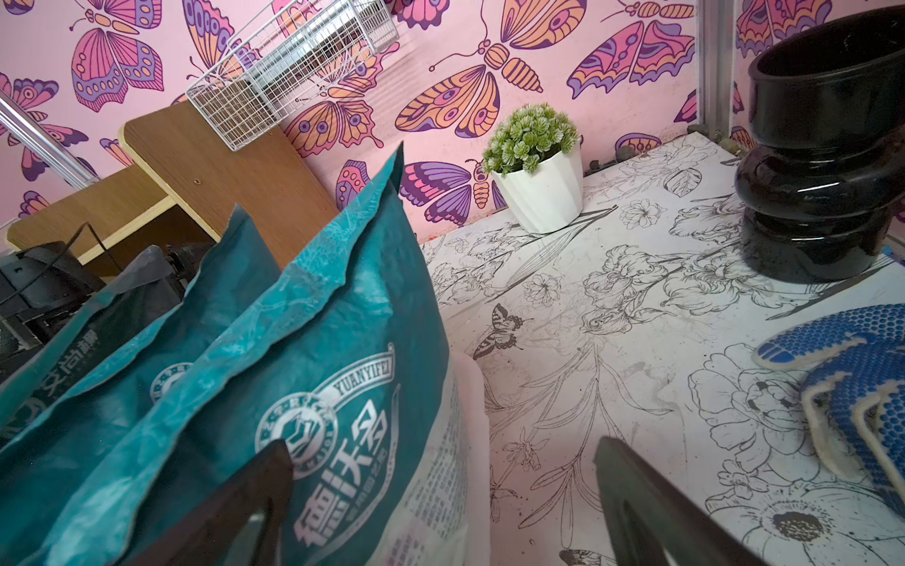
Q1. The black pot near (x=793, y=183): offset from the fingertips, in the hand frame? A rough figure will do. Reply in plain English.
A1. Reaching the black pot means the fingers travel 11 in to the right, 1 in up and 8 in forward.

Q2. What's the along-axis gap between the gripper tips and the teal bag near (x=108, y=395)? A rough figure will do. Reply in plain English.
A2. The fingertips would draw even with the teal bag near (x=108, y=395) after a forward move of 2 in.

Q3. Is it a move to the right to line the TCP up with the teal bag near (x=108, y=395)? Reply YES or NO.
A3. NO

